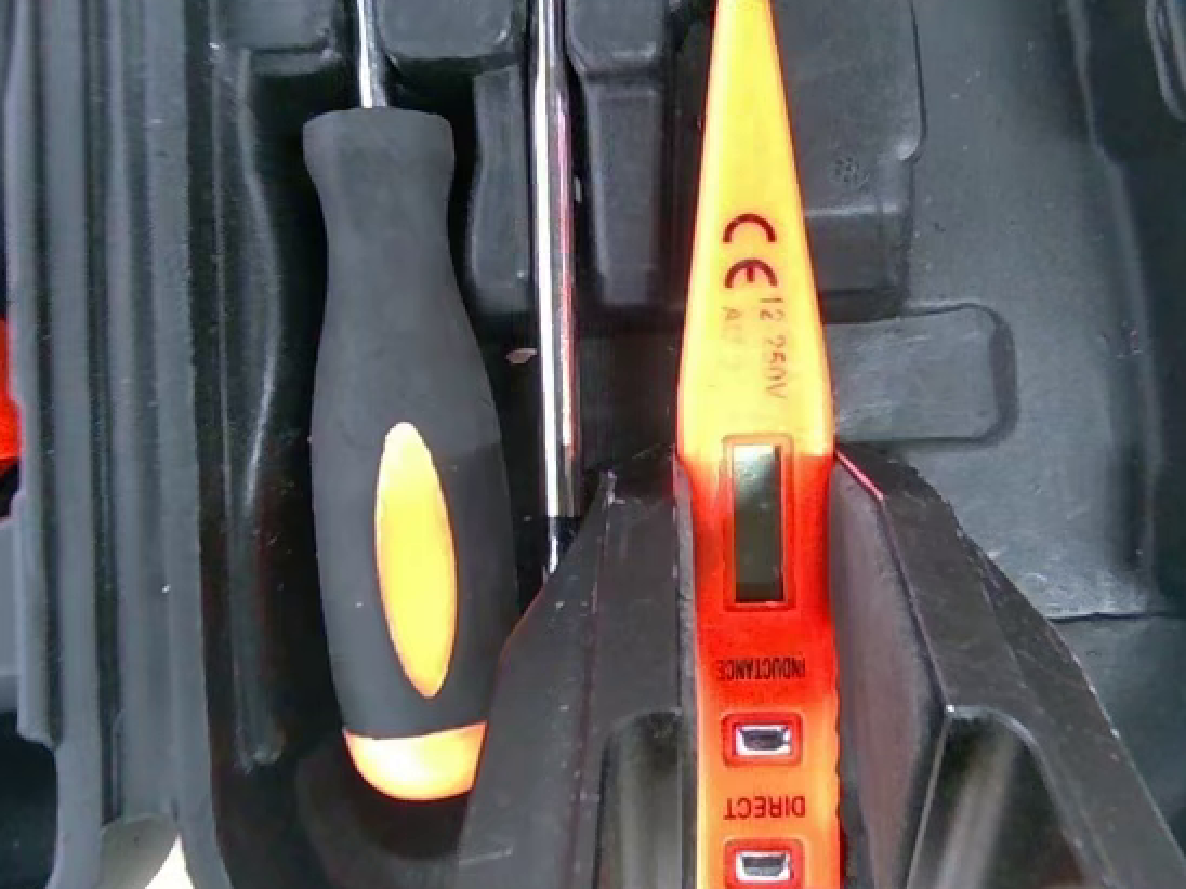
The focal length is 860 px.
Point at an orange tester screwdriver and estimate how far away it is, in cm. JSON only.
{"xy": [754, 429], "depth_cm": 8.8}
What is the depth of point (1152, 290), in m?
0.113
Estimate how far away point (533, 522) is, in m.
0.104
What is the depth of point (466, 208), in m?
0.104
